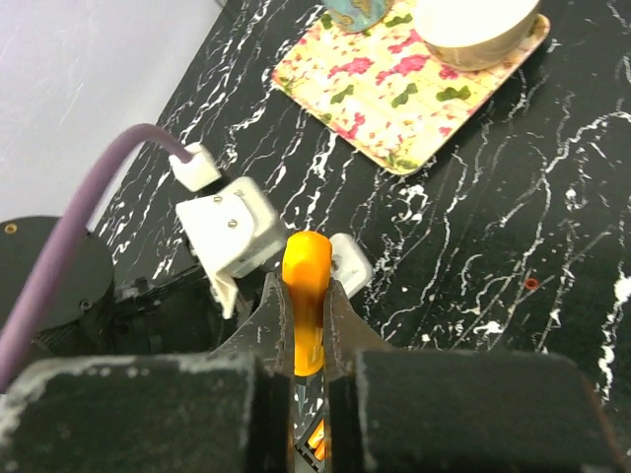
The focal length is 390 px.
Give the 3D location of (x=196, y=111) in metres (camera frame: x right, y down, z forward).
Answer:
(-0.206, -0.216, 0.646)

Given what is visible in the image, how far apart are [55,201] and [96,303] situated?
0.606 metres

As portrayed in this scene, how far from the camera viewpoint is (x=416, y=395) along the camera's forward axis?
3.4 cm

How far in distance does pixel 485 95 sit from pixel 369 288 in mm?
223

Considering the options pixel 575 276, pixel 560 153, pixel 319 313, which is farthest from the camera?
pixel 560 153

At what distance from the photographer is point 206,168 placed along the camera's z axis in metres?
0.202

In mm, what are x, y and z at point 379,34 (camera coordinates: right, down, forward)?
(76, -264, 491)

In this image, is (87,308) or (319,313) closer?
(319,313)

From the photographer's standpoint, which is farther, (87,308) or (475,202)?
(475,202)

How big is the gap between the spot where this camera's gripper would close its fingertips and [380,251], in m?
0.249

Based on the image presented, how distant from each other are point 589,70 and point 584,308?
0.223m

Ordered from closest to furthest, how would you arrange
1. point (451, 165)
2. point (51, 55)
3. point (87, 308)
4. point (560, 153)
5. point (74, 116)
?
1. point (87, 308)
2. point (560, 153)
3. point (451, 165)
4. point (51, 55)
5. point (74, 116)

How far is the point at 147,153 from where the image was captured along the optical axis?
26.61 inches

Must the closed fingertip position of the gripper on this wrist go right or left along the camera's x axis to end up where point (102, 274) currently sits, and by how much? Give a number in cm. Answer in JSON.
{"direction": "left", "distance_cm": 9.2}

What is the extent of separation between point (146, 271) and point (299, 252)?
50.9cm

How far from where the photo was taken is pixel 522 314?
1.013 feet

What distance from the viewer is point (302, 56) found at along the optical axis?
55.0 cm

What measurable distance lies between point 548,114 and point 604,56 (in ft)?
0.229

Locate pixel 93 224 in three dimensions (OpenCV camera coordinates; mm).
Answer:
(-403, -29, 682)

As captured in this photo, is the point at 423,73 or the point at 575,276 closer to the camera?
the point at 575,276

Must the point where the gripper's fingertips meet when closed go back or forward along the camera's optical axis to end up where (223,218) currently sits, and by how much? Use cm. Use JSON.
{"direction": "forward", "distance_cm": 4.6}

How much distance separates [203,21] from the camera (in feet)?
2.420

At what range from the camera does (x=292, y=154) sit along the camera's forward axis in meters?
0.500

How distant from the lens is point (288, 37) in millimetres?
595

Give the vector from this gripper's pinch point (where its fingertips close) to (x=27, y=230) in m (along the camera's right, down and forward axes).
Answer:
(-0.123, -0.024, 0.014)

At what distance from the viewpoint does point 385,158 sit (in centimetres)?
42.3

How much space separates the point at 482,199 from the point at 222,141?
390 millimetres
